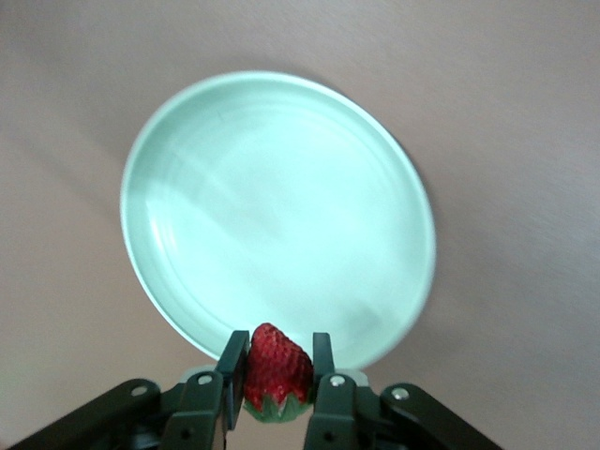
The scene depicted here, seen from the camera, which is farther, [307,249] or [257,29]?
[307,249]

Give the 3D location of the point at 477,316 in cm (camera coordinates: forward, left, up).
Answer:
(23.2, -11.2, -5.6)

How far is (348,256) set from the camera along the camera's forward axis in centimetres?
23.5

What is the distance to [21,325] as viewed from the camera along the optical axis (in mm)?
349

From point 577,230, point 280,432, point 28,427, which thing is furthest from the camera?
point 28,427

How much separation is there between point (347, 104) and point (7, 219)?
30.5cm

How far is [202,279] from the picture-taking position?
0.877 ft

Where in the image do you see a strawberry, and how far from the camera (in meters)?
(276, 364), 0.136 meters

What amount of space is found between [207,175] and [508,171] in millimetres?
181

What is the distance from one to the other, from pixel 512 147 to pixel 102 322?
1.119ft

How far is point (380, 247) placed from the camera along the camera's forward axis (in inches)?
8.93

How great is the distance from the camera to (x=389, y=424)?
4.13 inches

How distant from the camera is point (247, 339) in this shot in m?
0.154

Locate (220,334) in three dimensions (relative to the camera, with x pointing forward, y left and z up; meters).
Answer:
(0.268, 0.061, -0.078)

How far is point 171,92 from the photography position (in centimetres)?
23.2

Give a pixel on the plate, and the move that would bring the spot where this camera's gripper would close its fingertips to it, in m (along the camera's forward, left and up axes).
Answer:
[187,150], offset (0.068, 0.063, 0.113)

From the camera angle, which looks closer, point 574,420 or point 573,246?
point 573,246

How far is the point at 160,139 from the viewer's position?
0.223m

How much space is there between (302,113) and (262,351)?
133 mm
